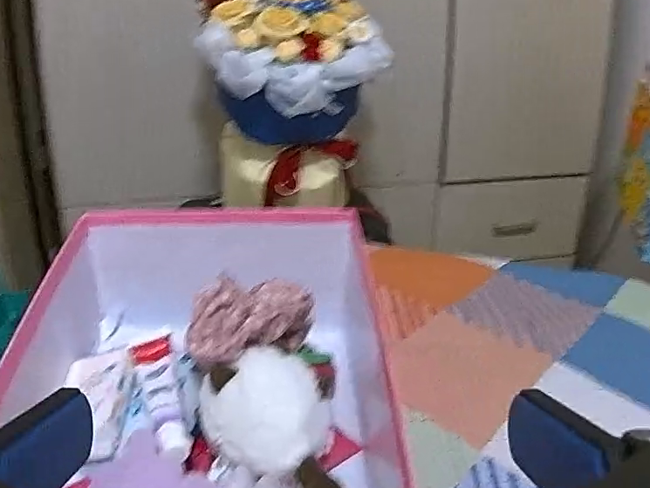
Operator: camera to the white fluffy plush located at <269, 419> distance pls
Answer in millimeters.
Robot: ~354 millimeters
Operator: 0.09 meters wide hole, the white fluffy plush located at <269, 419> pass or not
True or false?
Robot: true
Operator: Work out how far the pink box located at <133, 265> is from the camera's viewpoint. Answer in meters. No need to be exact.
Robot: ~0.49 meters
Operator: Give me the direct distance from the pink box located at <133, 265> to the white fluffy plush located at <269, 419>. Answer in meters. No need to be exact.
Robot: ~0.20 meters
